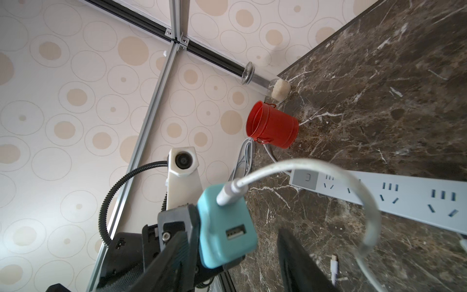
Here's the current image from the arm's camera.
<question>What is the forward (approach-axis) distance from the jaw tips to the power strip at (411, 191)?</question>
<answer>0.079 m.</answer>
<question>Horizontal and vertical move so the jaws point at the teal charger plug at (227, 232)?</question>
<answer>Left by 0.004 m, then up by 0.004 m.</answer>
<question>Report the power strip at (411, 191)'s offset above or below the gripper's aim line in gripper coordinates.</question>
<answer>Down by 0.035 m.</answer>
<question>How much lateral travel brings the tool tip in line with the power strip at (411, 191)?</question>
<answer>Right by 0.196 m.</answer>
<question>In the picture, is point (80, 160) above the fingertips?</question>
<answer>Yes.</answer>
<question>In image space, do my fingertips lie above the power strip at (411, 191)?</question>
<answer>No.</answer>
